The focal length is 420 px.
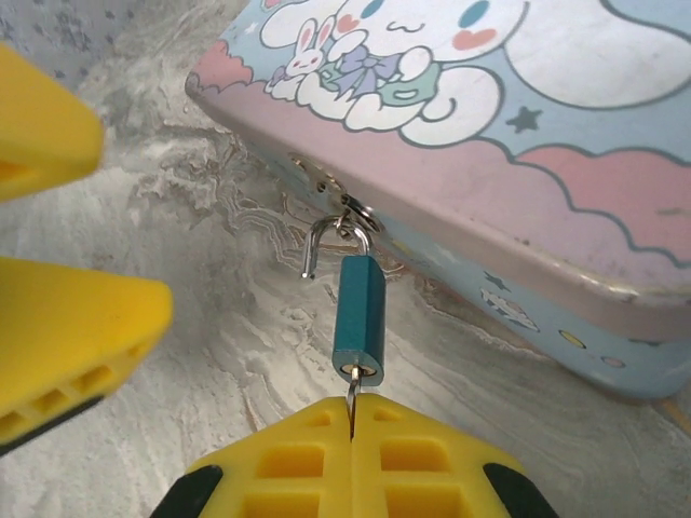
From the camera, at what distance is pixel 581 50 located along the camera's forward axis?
0.262 ft

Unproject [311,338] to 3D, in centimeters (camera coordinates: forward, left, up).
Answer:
(16.7, 1.4, -3.2)

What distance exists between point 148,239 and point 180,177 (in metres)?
0.05

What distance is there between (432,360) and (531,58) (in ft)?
0.30

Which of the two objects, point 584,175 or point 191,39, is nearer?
point 584,175

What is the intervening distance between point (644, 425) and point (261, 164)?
208 mm

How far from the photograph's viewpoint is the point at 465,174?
0.269ft

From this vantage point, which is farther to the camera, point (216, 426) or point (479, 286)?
point (216, 426)

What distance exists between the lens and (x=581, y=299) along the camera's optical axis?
0.226 feet

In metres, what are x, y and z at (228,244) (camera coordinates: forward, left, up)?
(0.222, 0.063, 0.007)

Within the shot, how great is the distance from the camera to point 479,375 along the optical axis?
12.9 centimetres

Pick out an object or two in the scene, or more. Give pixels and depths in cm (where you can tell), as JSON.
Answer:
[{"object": "teal padlock", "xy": [357, 318], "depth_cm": 9.4}, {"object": "thin key", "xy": [352, 391]}, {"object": "cartoon tin", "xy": [486, 140], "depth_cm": 8.3}]

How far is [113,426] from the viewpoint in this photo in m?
0.20

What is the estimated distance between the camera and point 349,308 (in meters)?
0.10

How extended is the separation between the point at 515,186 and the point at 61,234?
36.6cm

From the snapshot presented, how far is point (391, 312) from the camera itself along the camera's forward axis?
0.510 feet

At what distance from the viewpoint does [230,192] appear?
0.24 m
